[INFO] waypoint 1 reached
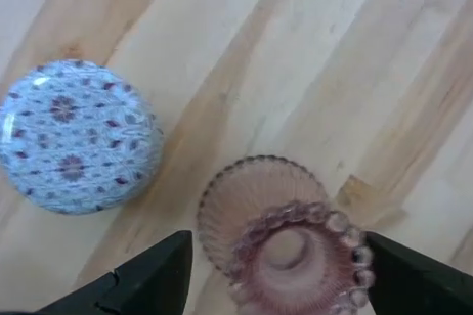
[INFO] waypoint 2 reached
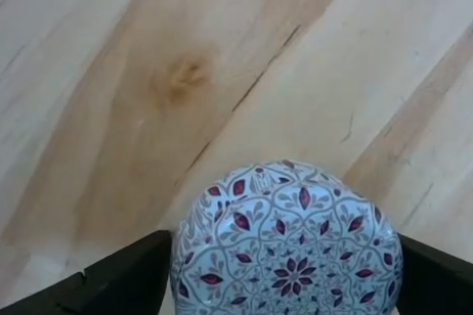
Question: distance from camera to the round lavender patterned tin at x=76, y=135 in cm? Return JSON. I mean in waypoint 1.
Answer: {"answer_cm": 12.7}

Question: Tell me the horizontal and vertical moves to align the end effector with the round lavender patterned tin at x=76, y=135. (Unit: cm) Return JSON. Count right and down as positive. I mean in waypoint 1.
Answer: {"right_cm": -7.6, "down_cm": -3.1}

